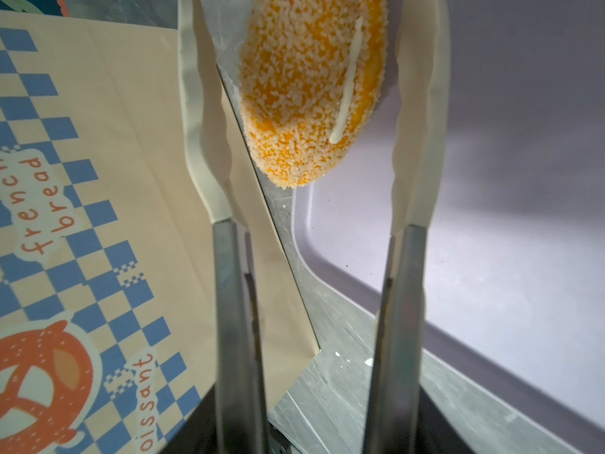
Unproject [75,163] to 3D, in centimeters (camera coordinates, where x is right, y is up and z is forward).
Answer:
(-12.3, 3.3, 14.4)

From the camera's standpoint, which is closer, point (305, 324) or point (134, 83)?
point (134, 83)

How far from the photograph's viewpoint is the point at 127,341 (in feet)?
0.48

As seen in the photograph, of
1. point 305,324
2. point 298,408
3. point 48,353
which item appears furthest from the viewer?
point 298,408

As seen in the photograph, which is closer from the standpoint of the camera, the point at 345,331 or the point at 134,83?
the point at 134,83

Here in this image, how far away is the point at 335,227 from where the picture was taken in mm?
177

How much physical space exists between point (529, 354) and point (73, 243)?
9.32 inches

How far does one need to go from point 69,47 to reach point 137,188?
0.08 metres

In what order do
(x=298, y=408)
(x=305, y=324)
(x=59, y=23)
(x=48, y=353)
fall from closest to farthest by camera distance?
(x=48, y=353) → (x=59, y=23) → (x=305, y=324) → (x=298, y=408)

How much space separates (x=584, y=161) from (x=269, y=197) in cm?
18.7

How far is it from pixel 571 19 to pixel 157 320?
0.739 ft

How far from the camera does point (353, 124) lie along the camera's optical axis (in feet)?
0.37

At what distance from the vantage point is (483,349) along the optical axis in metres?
0.14

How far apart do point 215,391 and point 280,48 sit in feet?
0.37

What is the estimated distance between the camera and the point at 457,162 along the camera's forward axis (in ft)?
0.38

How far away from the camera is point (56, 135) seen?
14.1 centimetres

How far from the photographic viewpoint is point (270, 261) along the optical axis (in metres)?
0.22

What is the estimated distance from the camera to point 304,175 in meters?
0.14

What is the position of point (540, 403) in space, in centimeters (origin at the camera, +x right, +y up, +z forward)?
(11.9, -8.3, 12.4)

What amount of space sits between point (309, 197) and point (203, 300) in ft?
0.32

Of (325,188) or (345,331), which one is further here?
(345,331)

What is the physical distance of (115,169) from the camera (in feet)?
0.51

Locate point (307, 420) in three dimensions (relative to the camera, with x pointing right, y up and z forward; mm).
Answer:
(7, -218, 313)
